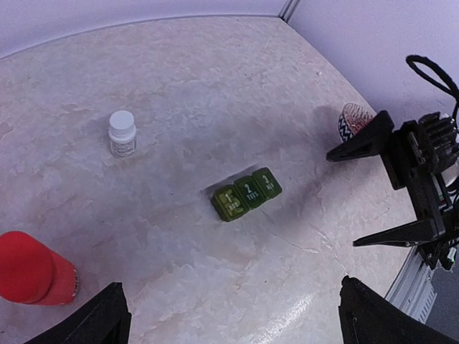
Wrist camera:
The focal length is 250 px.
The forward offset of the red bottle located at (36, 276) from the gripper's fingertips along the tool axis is 1.9 centimetres.
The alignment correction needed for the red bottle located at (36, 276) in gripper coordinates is 13.0 centimetres to the left and 2.9 centimetres down.
